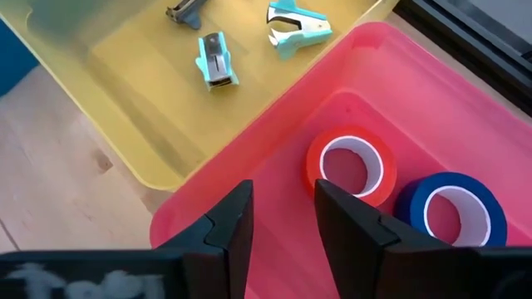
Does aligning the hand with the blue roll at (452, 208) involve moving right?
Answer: Yes
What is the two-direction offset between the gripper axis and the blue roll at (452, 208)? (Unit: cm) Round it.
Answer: Right by 13 cm and down by 6 cm
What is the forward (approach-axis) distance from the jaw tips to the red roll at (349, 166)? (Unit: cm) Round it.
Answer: 9 cm
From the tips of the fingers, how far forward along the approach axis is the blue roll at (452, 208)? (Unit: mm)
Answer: 76 mm
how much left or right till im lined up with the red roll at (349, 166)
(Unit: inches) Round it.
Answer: Right by 2 in
